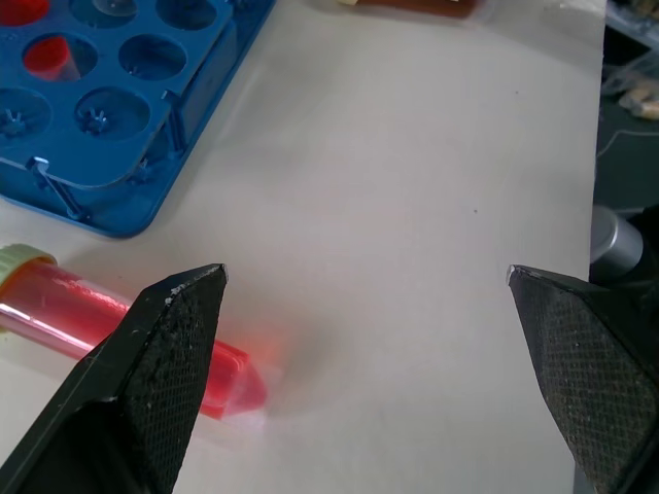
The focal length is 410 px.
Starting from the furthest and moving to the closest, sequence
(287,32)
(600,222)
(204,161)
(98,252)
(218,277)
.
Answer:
(600,222) → (287,32) → (204,161) → (98,252) → (218,277)

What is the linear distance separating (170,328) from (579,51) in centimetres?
37.9

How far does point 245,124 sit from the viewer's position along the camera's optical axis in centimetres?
22.4

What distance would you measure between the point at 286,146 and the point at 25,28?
4.83 inches

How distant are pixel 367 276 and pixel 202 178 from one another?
0.316 feet

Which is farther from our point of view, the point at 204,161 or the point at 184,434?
the point at 204,161

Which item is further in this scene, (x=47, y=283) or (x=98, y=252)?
(x=98, y=252)

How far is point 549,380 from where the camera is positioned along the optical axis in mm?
84

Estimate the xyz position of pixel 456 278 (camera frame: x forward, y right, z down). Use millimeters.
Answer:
(211, 66, 15)

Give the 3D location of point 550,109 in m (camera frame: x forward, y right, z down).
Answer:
(0.283, 0.156, -0.098)

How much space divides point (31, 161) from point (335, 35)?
19.8cm

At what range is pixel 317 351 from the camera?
0.18 meters

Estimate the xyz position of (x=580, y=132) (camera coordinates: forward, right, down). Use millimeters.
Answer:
(280, 175, -82)

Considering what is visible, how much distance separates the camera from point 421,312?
7.82 inches

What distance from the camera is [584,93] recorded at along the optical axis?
29.9cm

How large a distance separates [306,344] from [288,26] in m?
0.20

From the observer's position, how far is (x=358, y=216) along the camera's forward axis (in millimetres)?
214

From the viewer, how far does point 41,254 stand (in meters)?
0.15

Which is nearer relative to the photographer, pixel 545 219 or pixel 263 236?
pixel 263 236

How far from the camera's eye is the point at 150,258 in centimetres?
18.4

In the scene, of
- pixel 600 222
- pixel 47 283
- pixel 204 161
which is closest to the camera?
pixel 47 283

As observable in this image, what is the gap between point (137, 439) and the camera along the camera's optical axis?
2.36 inches

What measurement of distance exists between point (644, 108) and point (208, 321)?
153.1 cm
